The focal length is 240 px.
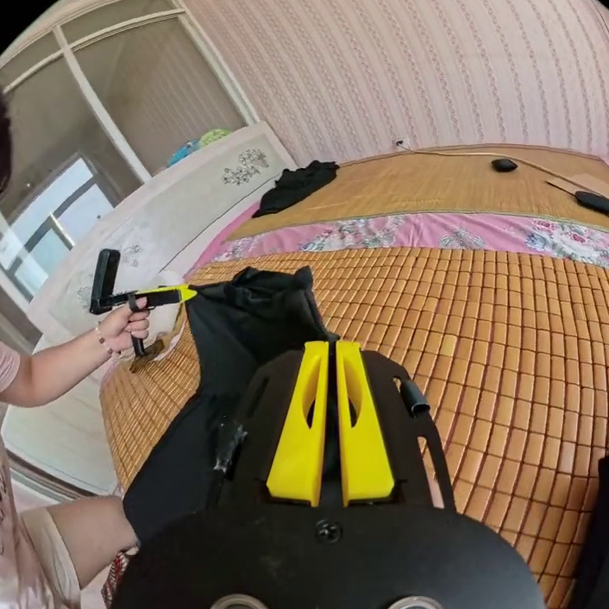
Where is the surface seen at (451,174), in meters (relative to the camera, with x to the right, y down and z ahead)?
(0.583, -0.562, 0.822)

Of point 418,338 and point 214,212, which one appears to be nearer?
point 418,338

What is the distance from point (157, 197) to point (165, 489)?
1.468 m

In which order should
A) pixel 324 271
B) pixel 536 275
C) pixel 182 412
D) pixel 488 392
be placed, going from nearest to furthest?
pixel 488 392 < pixel 536 275 < pixel 182 412 < pixel 324 271

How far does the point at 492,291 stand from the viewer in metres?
0.373

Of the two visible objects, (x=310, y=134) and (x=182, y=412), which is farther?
(x=310, y=134)

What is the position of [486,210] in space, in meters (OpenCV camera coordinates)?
(0.516, -0.299, 0.564)

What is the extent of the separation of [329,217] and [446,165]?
0.626 meters

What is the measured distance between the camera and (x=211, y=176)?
1.465 metres

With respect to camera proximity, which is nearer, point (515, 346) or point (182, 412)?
point (515, 346)

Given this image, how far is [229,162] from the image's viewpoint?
153.7 cm

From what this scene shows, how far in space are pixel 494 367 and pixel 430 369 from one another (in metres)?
0.101

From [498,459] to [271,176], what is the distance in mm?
2009

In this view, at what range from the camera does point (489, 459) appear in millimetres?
202

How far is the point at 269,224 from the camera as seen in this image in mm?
1272

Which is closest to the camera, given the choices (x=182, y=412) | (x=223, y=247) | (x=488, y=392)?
(x=488, y=392)

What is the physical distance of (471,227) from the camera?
536 millimetres

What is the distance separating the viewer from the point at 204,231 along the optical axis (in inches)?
58.07

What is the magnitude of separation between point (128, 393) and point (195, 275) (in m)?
0.700

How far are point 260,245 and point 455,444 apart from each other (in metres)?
1.054

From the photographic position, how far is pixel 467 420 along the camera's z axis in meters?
0.252

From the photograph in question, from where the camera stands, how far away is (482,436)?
226 millimetres

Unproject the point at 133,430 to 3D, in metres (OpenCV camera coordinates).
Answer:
(-0.550, 0.364, 0.587)
